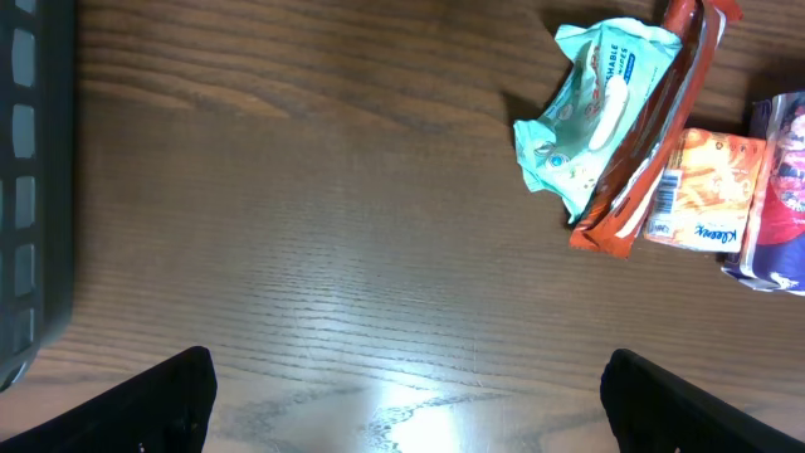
Is the packet near (706, 189) positioned less than 12 centimeters from the arm's fingertips?
A) Yes B) No
B
